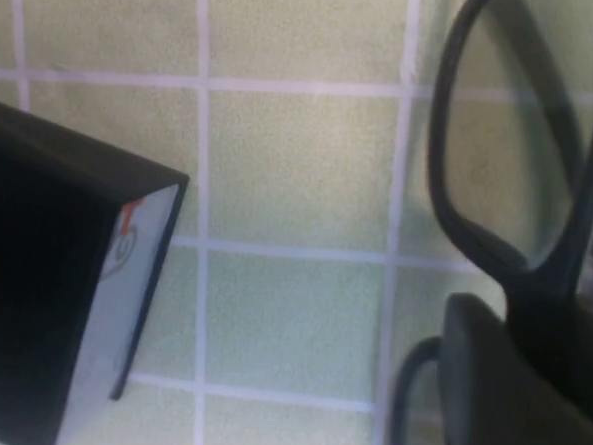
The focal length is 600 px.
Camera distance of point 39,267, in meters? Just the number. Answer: 0.129
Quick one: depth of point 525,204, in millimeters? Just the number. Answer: 148
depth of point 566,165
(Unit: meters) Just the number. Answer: 0.145
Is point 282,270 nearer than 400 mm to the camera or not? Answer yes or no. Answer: yes
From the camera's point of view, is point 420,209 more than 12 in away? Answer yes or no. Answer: no
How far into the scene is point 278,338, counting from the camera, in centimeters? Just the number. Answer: 16.9
